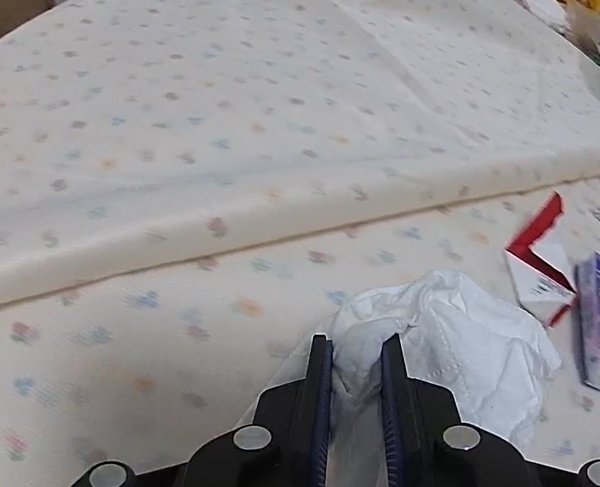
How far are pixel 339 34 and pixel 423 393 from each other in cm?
32.2

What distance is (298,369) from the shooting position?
13.7cm

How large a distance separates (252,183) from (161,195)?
36mm

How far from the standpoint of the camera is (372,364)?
117 millimetres

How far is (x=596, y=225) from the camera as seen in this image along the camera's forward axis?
0.864 ft

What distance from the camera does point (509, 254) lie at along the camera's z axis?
0.737ft

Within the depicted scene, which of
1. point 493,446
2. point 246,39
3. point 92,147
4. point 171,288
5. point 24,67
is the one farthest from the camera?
point 246,39

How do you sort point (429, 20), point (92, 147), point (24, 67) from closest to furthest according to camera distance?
1. point (92, 147)
2. point (24, 67)
3. point (429, 20)

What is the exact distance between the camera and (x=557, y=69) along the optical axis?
1.442ft

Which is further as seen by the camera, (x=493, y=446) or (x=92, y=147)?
(x=92, y=147)

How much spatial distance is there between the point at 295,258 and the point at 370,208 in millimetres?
42

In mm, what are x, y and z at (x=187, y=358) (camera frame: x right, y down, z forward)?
(-40, 40, 159)

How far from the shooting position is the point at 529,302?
206 millimetres

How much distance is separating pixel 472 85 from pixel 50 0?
0.481 meters

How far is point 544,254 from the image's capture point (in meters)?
0.218

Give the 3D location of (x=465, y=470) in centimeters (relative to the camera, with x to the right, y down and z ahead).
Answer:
(2.6, 3.7, 6.7)

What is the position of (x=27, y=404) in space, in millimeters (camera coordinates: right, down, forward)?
(-93, 54, 133)

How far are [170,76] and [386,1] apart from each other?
25.3 centimetres

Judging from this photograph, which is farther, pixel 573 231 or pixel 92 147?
pixel 573 231

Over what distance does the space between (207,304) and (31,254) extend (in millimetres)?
69

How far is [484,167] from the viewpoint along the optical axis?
23.7 centimetres

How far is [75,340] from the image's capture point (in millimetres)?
153

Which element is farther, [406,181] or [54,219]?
[406,181]
